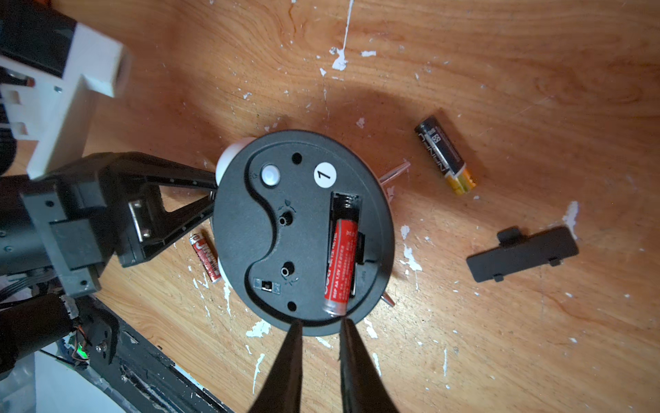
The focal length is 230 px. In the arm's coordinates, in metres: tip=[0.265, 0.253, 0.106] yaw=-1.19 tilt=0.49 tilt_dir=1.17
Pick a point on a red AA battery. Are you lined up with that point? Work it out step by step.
Red AA battery: at (341, 261)
Spot straight below the gripper: (342, 300)
Gap right in the image ≈ -0.001 m
Gap up in the image ≈ 0.018 m
Image right, in the arm's axes = (cos(yaw), sin(yaw)) = (cos(-1.19), sin(-1.19)) = (0.372, -0.928)
Image up, in the arm's axes = (-sin(yaw), cos(yaw)) = (0.928, 0.372)
Move = gap right × image right + gap up × image up = -0.001 × (0.372, -0.928) + 0.018 × (0.928, 0.372) = (0.016, 0.008) m
Goal = tip + move = (0.265, 0.253) + (0.016, 0.008) = (0.281, 0.261) m
Distance to move = √(0.016² + 0.008²) = 0.018 m
Lined up (within 0.02 m)? 0.018 < 0.02, so yes
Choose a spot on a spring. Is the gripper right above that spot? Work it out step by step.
Spring: at (347, 203)
Spot straight below the gripper: (342, 300)
Gap right in the image ≈ -0.002 m
Gap up in the image ≈ 0.045 m
Image right, in the arm's axes = (cos(yaw), sin(yaw)) = (cos(-1.19), sin(-1.19)) = (0.372, -0.928)
Image up, in the arm's axes = (-sin(yaw), cos(yaw)) = (0.928, 0.372)
Move = gap right × image right + gap up × image up = -0.002 × (0.372, -0.928) + 0.045 × (0.928, 0.372) = (0.041, 0.019) m
Goal = tip + move = (0.265, 0.253) + (0.041, 0.019) = (0.306, 0.272) m
Distance to move = √(0.041² + 0.019²) = 0.045 m
Lined up (within 0.02 m)? 0.045 ≥ 0.02, so no
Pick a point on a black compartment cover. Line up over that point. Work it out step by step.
Black compartment cover: at (521, 253)
Spot straight below the gripper: (342, 300)
Gap right in the image ≈ 0.096 m
Gap up in the image ≈ 0.014 m
Image right, in the arm's axes = (cos(yaw), sin(yaw)) = (cos(-1.19), sin(-1.19)) = (0.372, -0.928)
Image up, in the arm's axes = (-sin(yaw), cos(yaw)) = (0.928, 0.372)
Move = gap right × image right + gap up × image up = 0.096 × (0.372, -0.928) + 0.014 × (0.928, 0.372) = (0.049, -0.084) m
Goal = tip + move = (0.265, 0.253) + (0.049, -0.084) = (0.314, 0.169) m
Distance to move = √(0.049² + (-0.084)²) = 0.097 m
Already lined up (within 0.02 m)? 0.097 ≥ 0.02, so no
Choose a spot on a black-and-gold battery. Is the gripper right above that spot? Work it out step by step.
Black-and-gold battery: at (444, 156)
Spot straight below the gripper: (342, 300)
Gap right in the image ≈ 0.048 m
Gap up in the image ≈ 0.070 m
Image right, in the arm's axes = (cos(yaw), sin(yaw)) = (cos(-1.19), sin(-1.19)) = (0.372, -0.928)
Image up, in the arm's axes = (-sin(yaw), cos(yaw)) = (0.928, 0.372)
Move = gap right × image right + gap up × image up = 0.048 × (0.372, -0.928) + 0.070 × (0.928, 0.372) = (0.083, -0.019) m
Goal = tip + move = (0.265, 0.253) + (0.083, -0.019) = (0.348, 0.234) m
Distance to move = √(0.083² + (-0.019)²) = 0.085 m
Lined up (within 0.02 m)? 0.085 ≥ 0.02, so no
